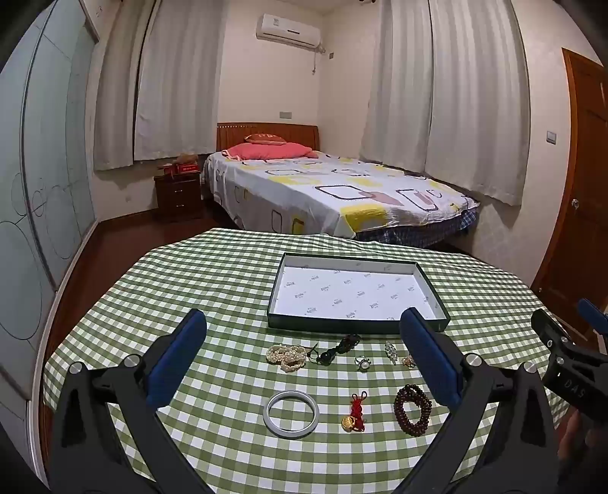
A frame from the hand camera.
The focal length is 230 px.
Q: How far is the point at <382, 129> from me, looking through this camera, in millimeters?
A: Approximately 2031 millimeters
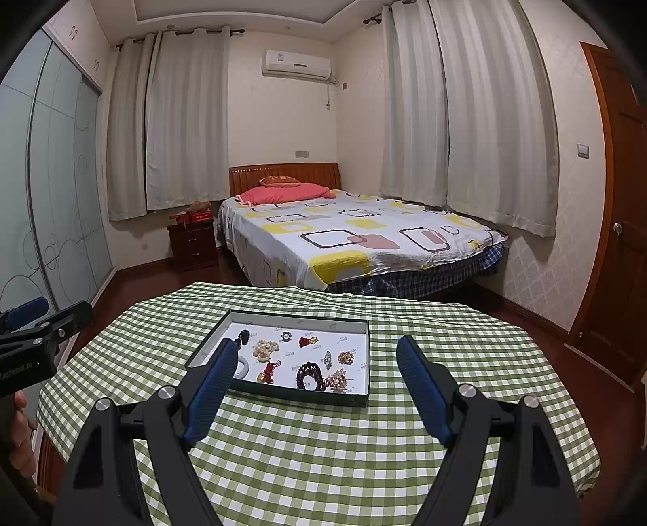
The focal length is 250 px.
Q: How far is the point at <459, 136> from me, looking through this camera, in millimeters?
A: Approximately 1370 millimeters
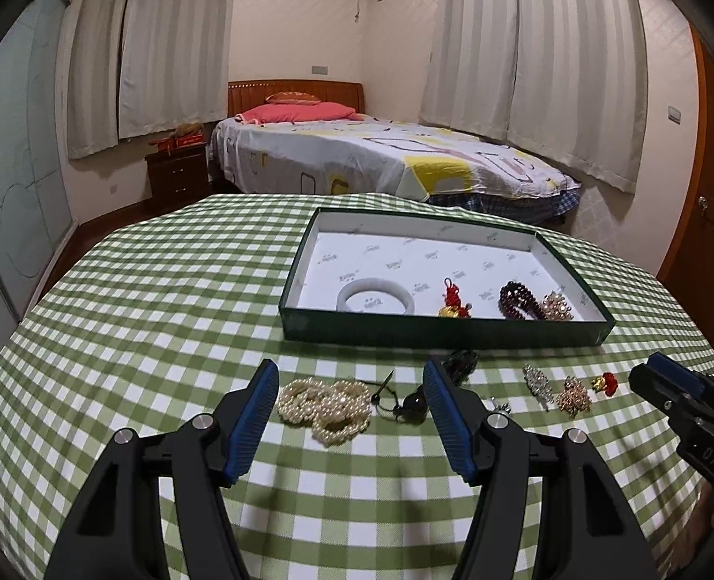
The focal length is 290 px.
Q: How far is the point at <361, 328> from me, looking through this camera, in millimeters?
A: Approximately 210 millimeters
